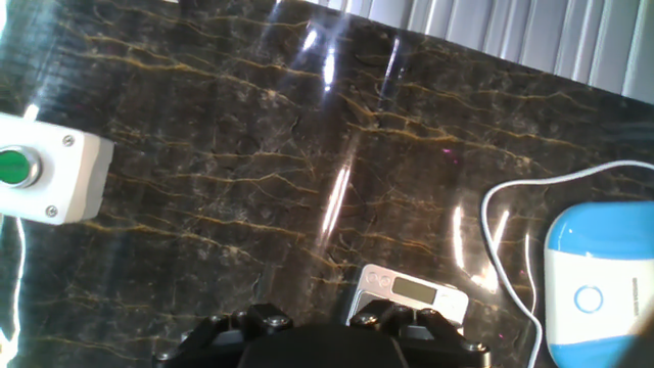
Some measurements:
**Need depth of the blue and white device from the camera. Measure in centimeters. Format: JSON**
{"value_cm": 43.2}

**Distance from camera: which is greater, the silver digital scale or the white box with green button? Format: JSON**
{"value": "silver digital scale"}

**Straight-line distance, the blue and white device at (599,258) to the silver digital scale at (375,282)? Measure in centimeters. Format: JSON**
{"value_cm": 21.1}

